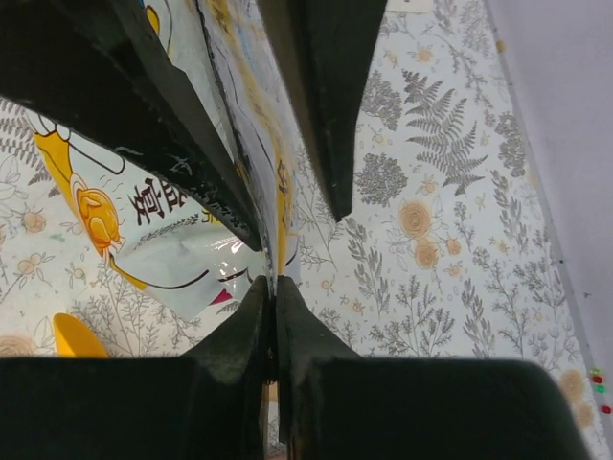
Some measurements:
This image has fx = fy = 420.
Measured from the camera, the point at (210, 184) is 4in away.
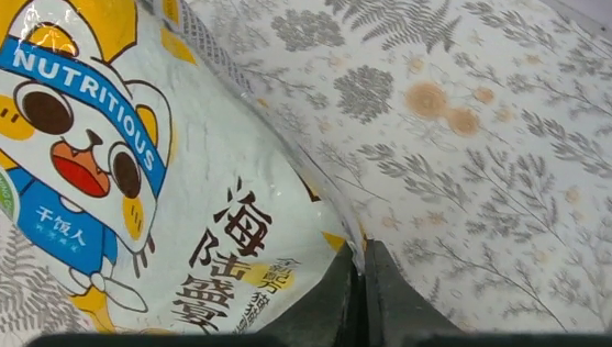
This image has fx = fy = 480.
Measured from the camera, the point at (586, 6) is 19in away.
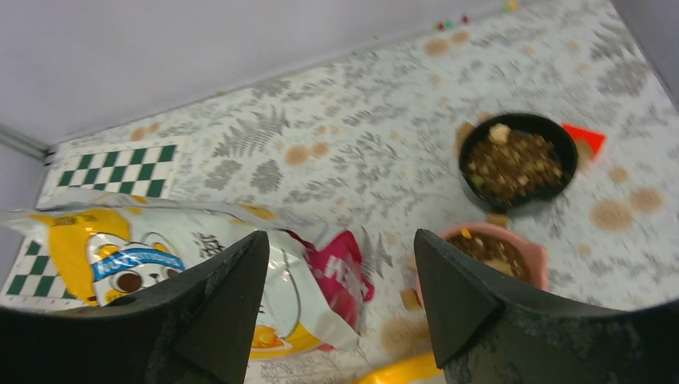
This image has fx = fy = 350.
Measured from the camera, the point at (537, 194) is 15in away.
